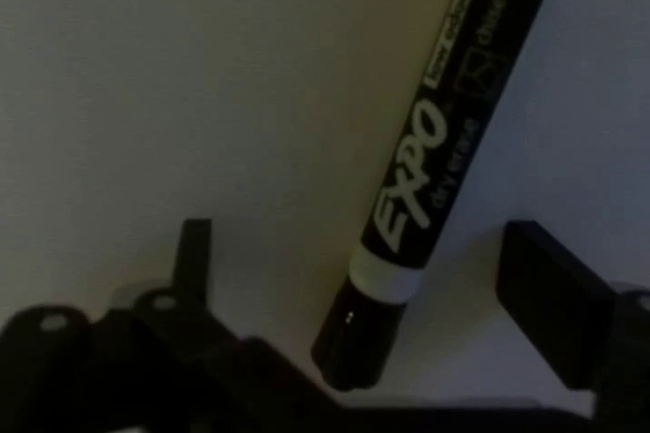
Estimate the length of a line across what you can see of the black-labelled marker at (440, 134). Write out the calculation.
True size ≈ 1.6 cm
Edge pixels: (405, 120), (478, 150)
Size in pixels = sqrt((478 - 405)^2 + (150 - 120)^2) = 79 px
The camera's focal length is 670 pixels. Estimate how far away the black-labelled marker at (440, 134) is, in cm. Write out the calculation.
Distance from the camera = focal length * true size / size in pixels = 670 * 1.6 / 79 = 13.6 cm
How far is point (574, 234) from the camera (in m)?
0.162
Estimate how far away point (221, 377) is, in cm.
9.2
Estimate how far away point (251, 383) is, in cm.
9.1
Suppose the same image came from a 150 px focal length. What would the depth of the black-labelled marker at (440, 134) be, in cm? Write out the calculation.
Distance from the camera = focal length * true size / size in pixels = 150 * 1.6 / 79 = 3.0 cm
